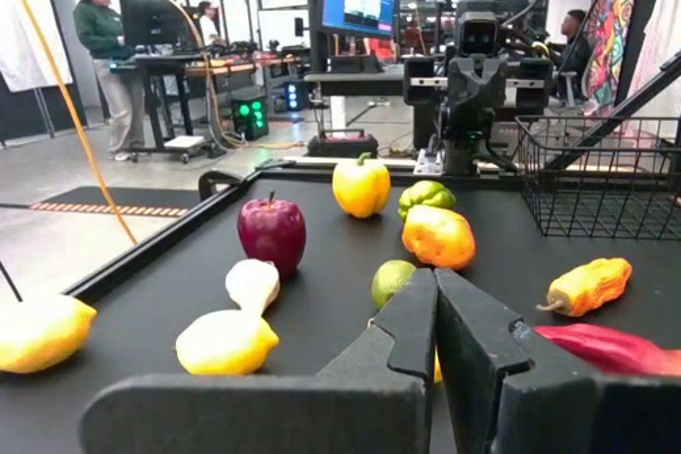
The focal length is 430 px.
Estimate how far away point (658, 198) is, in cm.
70.5
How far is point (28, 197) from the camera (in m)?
3.21
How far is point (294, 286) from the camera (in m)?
0.44
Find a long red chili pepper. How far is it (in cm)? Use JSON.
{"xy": [617, 350], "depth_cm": 31.1}
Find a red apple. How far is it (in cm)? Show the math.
Location: (269, 223)
Edge pixels: (239, 214), (304, 248)
Apparent size = √((304 − 239)² + (248 − 214)²) = 73 px
True size ≈ 7.6 cm
Depth = focal length × true size / apparent size = 430 × 7.6 / 73 = 44.8 cm
